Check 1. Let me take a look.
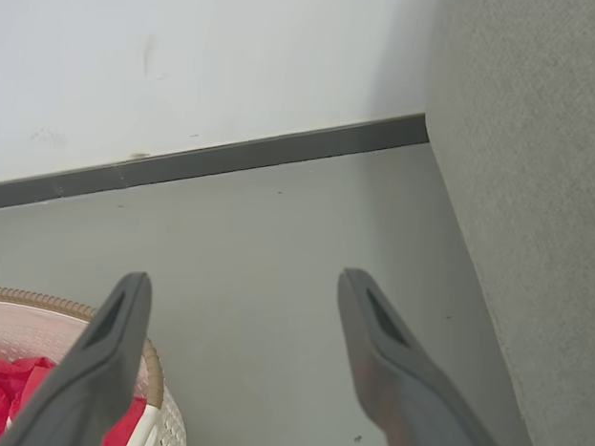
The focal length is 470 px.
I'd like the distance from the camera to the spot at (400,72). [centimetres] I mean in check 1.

Maybe 55.1 cm.

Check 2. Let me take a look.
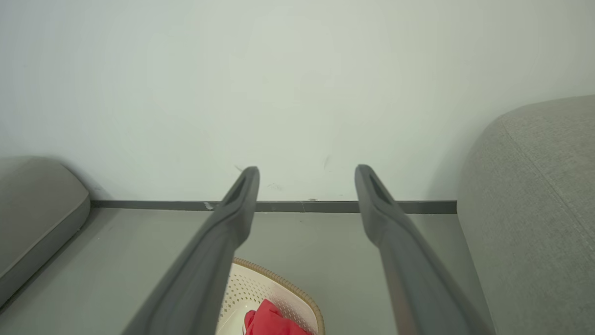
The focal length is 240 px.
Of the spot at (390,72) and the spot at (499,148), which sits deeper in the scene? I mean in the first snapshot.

The spot at (390,72), I'd say.

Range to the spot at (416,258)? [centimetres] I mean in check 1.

That's 53.0 cm.

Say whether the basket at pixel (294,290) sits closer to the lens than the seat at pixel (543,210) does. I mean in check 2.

No.

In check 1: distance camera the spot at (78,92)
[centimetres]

Estimated at 53.3 cm.

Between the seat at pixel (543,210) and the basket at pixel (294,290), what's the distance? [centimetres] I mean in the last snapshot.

approx 34.6 cm

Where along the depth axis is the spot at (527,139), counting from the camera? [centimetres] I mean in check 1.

Roughly 27.4 cm.

